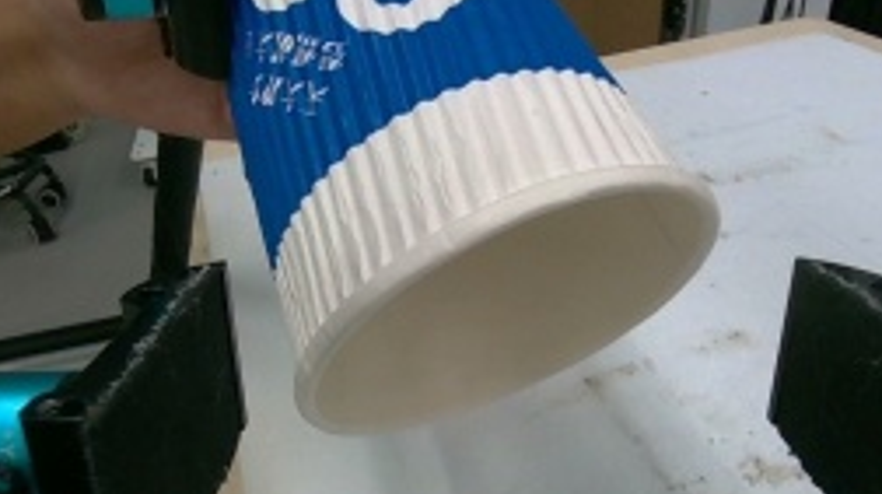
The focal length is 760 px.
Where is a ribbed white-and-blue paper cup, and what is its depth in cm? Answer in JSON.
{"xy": [491, 222], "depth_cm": 9.3}
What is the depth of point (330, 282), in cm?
10.4
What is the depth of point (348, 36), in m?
0.111
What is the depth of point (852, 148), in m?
0.452
